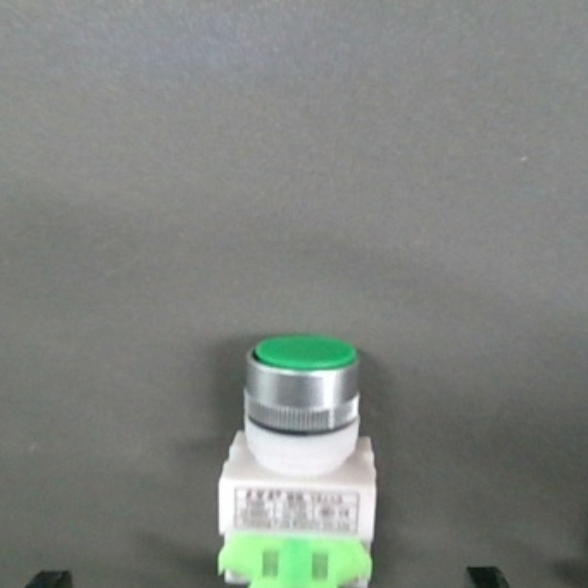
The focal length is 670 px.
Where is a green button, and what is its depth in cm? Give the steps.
Location: (280, 352)
Opposite edges: (256, 353), (356, 353)
Apparent span = 356 - 256 = 100 px
Physical span ≈ 2.4 cm
Distance from the camera = focal length × physical span / apparent span = 670 × 2.4 / 100 = 16.1 cm
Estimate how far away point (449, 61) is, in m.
0.153
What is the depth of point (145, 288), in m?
0.171
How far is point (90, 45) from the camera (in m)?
0.154
